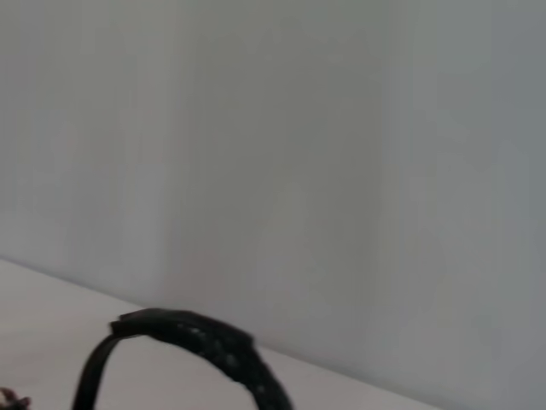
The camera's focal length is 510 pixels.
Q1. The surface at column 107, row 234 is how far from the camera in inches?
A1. 26.8 inches

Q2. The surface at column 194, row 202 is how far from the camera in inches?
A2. 24.1 inches

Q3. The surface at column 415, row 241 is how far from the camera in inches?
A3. 19.4 inches

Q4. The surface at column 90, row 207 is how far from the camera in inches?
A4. 27.2 inches

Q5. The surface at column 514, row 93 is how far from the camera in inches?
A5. 16.8 inches

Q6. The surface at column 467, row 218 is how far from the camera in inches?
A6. 18.4 inches

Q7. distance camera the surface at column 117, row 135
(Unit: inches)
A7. 25.7 inches

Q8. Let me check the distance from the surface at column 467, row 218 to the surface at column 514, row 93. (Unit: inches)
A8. 4.4 inches

